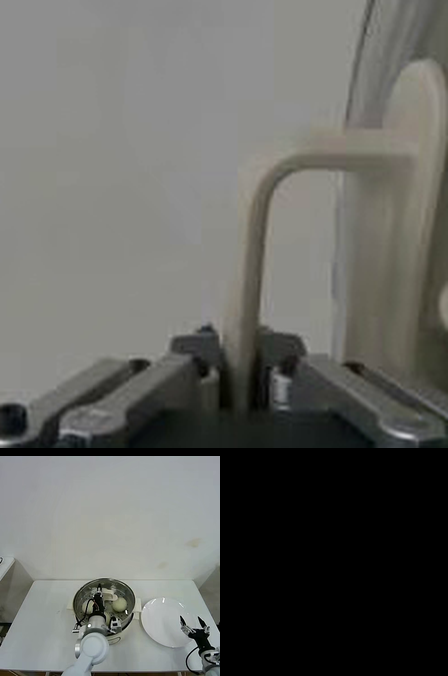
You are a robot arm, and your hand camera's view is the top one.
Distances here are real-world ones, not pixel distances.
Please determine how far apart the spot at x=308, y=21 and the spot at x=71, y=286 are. 23.4 centimetres
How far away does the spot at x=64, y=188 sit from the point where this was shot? 47.8 centimetres
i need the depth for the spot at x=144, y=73 47.0 centimetres
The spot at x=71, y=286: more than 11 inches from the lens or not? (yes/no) Yes
